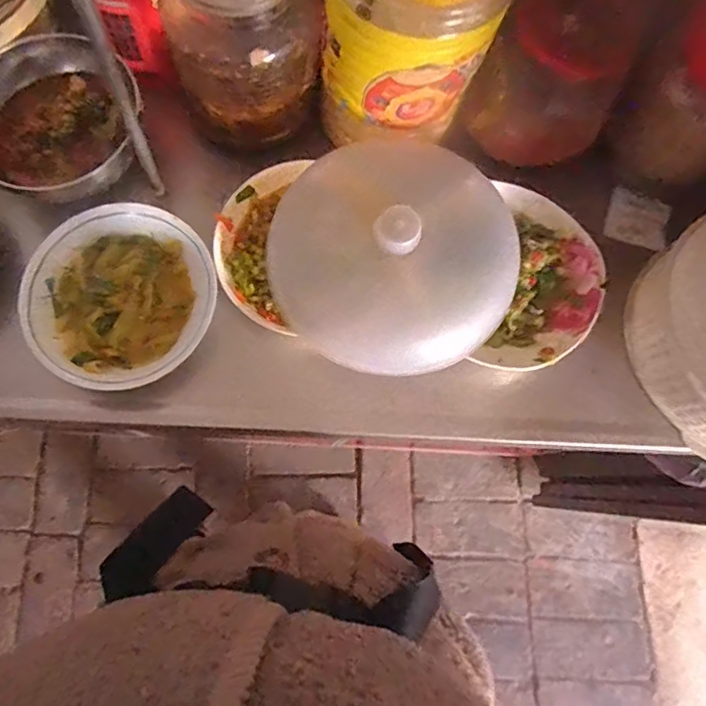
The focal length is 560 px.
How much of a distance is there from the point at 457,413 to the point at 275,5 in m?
0.399

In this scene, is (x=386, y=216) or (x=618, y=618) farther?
(x=618, y=618)

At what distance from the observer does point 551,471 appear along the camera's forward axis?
1288 millimetres

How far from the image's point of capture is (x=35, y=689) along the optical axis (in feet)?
0.717

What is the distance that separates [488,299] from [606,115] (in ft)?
0.687

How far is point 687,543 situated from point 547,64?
1184mm

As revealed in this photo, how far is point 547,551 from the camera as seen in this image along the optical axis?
1.287 m

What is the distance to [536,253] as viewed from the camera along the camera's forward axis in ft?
1.799

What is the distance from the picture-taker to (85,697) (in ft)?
0.709

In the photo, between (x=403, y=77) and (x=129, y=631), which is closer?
(x=129, y=631)

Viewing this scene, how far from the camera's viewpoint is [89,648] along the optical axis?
0.798ft

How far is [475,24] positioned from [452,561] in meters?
1.118

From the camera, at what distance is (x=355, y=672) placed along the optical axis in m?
0.248

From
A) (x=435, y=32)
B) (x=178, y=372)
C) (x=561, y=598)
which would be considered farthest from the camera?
(x=561, y=598)

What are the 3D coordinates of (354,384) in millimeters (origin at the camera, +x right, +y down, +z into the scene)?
(-1, 29, 554)

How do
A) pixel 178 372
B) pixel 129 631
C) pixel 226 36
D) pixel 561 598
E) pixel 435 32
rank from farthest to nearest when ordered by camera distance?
1. pixel 561 598
2. pixel 178 372
3. pixel 226 36
4. pixel 435 32
5. pixel 129 631

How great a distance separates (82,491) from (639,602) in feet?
4.020

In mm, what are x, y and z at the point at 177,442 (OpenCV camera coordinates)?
(-403, 201, 1243)

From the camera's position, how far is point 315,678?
0.238 meters

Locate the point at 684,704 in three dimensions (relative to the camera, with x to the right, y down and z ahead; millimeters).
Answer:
(649, 695, 1257)

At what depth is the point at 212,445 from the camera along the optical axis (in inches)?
49.14

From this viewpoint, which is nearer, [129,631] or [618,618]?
[129,631]

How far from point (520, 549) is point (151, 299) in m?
1.060
